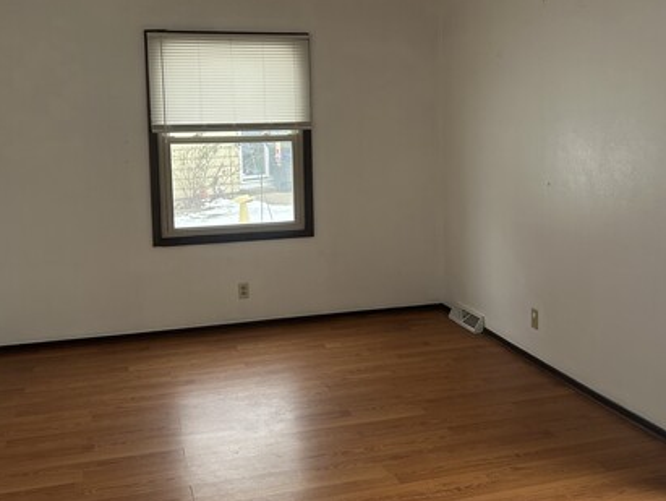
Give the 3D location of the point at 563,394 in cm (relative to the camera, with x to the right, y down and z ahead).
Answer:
(123, 77, 428)

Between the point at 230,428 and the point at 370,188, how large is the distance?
8.02ft

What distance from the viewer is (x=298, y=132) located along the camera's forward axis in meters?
5.73

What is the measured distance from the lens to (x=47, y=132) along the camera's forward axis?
530cm

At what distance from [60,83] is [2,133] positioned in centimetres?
48

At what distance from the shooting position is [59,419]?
4251 mm

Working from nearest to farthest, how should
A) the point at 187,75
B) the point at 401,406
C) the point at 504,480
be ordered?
the point at 504,480
the point at 401,406
the point at 187,75

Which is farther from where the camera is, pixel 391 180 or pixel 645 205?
pixel 391 180

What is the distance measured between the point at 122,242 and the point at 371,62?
2144mm

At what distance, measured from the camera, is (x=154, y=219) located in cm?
554

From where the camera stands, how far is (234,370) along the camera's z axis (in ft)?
16.1

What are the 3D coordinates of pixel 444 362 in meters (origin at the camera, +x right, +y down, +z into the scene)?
(0.68, 0.68, 4.91)

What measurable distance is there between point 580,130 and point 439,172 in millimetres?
1976

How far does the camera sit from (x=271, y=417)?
13.6 ft

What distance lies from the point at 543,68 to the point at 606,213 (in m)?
0.98

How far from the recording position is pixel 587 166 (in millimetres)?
4051

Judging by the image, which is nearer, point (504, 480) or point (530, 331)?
point (504, 480)

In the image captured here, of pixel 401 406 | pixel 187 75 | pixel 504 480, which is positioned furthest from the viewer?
pixel 187 75

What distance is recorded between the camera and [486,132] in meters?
5.18

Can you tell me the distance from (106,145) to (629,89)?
11.0 ft

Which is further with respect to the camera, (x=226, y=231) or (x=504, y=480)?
(x=226, y=231)

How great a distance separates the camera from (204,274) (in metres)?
5.72

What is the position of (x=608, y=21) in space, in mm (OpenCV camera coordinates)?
(1341, -1112, 3800)
